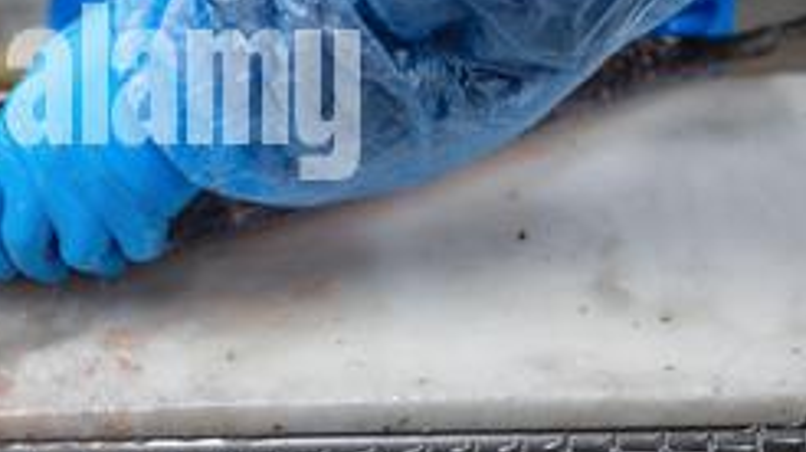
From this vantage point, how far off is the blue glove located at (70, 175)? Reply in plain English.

The estimated depth of the blue glove located at (70, 175) from the camera is 1.22 m.

